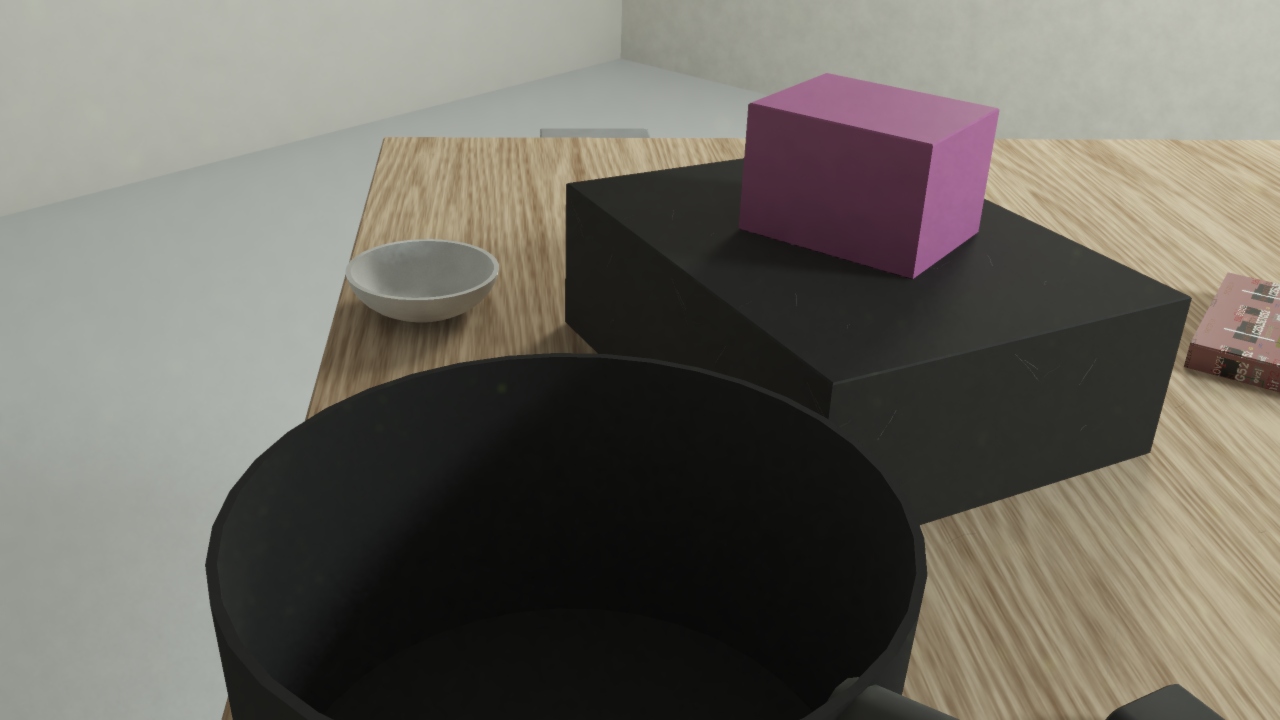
> How big is the depth gap between the surface at (329,121) and the bowl at (422,278)?
293.9 cm
> Tell me: the box at (880,350) or the surface at (841,492), which is nearer the camera?
the surface at (841,492)
> What is the distance between the box at (880,350) and the bowl at (422,278), measured point to point?
34.1 cm
